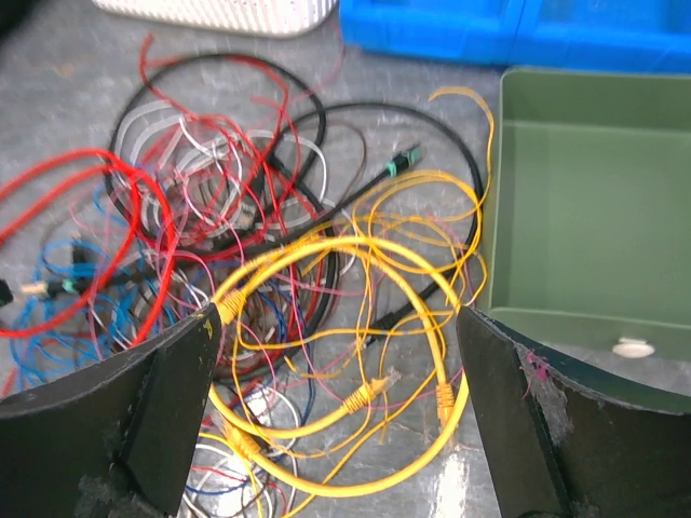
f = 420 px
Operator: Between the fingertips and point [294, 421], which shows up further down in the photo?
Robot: point [294, 421]
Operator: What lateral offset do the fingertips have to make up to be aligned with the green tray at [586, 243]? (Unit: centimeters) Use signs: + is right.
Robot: 19.1
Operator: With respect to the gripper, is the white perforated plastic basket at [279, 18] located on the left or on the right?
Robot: left
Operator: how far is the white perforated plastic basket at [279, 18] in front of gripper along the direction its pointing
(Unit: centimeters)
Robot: 36.9
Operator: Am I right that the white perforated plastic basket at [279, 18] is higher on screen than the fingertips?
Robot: yes
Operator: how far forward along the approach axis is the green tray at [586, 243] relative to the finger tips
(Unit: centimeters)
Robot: 13.7
